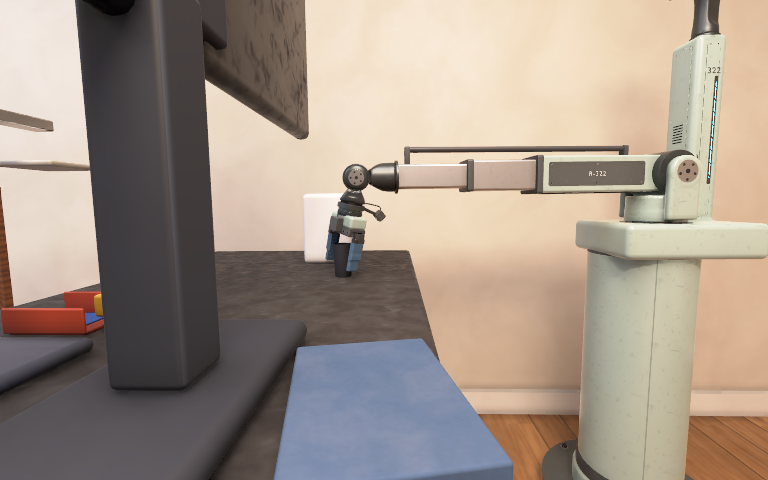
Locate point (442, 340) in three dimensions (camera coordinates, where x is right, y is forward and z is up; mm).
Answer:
(258, 1622, -444)

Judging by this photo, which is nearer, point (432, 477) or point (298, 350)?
point (432, 477)

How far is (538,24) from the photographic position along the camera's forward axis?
1.477 m

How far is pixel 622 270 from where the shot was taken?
0.982 m

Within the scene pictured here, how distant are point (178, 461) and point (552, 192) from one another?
0.930 meters

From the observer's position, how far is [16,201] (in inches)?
63.79

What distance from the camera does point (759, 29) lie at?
145.2 centimetres

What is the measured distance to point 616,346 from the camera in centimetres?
100.6

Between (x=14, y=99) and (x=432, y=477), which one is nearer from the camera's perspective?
(x=432, y=477)

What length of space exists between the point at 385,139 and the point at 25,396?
4.456ft

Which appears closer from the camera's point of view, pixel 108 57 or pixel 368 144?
pixel 108 57

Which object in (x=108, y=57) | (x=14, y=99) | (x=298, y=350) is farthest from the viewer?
(x=14, y=99)

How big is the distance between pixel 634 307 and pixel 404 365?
0.876m

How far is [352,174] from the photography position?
35.09 inches

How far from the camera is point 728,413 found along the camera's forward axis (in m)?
1.583

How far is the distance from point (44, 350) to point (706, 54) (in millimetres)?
1551

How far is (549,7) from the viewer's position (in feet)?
4.820

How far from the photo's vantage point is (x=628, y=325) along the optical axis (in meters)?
0.981

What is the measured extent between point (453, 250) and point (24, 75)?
197.4 centimetres

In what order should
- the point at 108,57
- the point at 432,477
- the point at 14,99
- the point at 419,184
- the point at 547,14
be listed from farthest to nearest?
the point at 14,99 → the point at 547,14 → the point at 419,184 → the point at 108,57 → the point at 432,477

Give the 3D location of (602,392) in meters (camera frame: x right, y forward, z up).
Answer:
(0.622, 1.046, -0.434)

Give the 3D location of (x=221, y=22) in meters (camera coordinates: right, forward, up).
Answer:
(-0.173, 0.391, 0.232)

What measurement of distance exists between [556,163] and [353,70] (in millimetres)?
964
